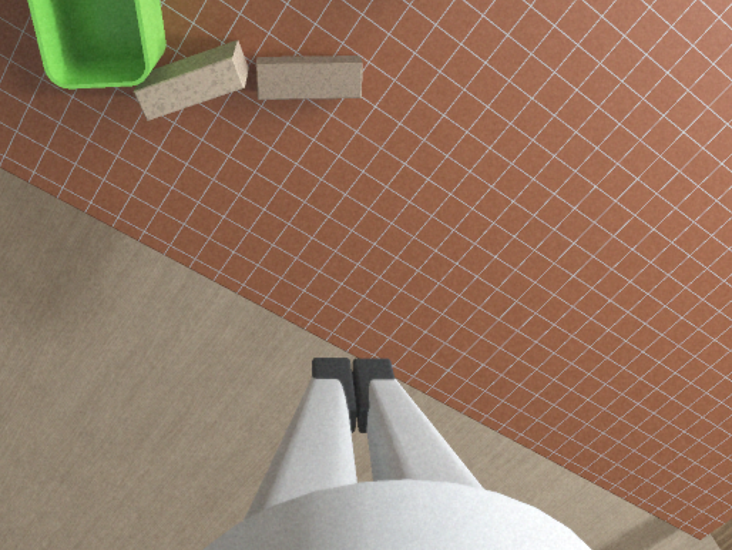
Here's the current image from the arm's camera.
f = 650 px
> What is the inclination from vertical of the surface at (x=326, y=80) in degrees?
90 deg.
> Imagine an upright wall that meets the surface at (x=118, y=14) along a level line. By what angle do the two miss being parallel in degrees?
90 deg.
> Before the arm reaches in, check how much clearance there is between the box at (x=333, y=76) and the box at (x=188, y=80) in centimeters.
0.6 cm.
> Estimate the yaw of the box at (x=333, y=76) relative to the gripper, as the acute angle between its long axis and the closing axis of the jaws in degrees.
2 deg.
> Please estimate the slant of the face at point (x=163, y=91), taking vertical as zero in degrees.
89 deg.
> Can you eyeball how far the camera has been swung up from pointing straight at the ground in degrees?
32 deg.
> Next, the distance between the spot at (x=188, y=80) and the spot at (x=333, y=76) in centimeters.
9.0 cm.
